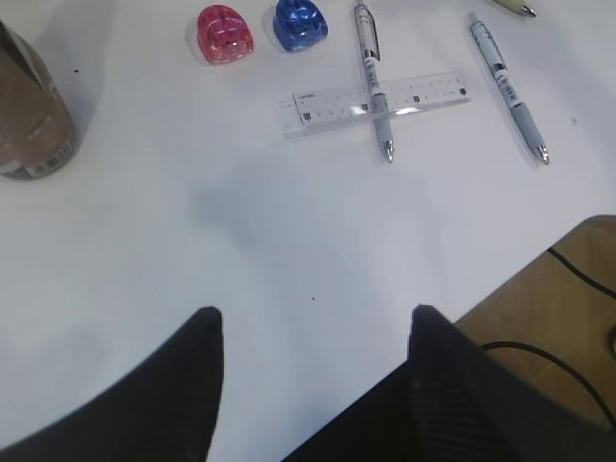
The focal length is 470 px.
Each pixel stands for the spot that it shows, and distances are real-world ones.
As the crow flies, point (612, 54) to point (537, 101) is 11.2 cm.
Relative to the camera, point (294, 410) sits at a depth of 30.0 cm.
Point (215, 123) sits 34.4 cm from the camera.
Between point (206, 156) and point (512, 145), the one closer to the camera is point (206, 156).
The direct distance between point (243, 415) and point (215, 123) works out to 19.8 cm.
